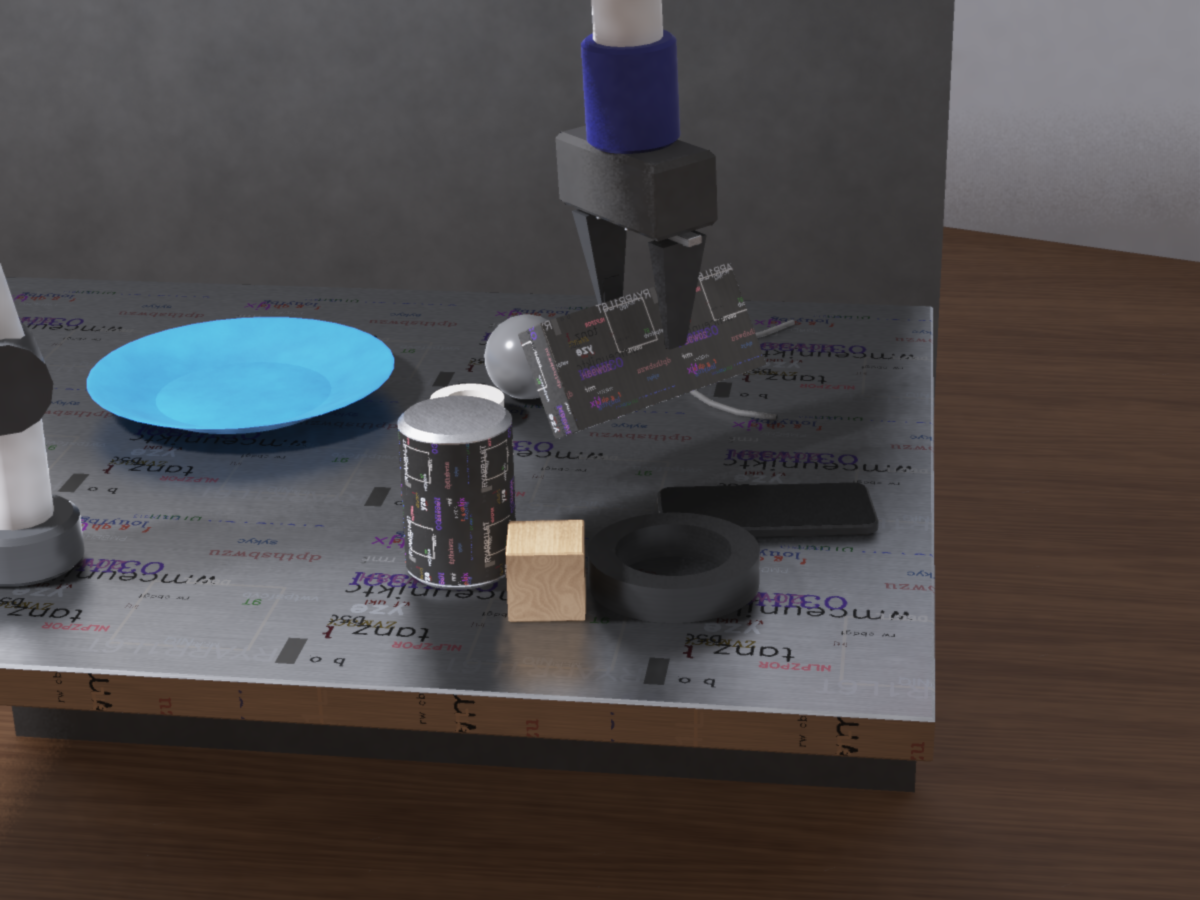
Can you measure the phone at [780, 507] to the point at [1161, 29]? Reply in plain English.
Best guess: 262 centimetres.
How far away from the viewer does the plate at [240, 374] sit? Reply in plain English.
Roughly 173 centimetres.
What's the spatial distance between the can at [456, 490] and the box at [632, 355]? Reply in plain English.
Around 23 centimetres.
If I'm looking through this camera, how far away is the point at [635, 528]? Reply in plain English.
It's 141 centimetres away.
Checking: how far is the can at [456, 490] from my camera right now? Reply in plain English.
I'd say 135 centimetres.
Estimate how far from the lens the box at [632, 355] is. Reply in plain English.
Looks like 152 centimetres.
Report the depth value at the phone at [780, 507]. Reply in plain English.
The phone at [780, 507] sits about 147 centimetres away.
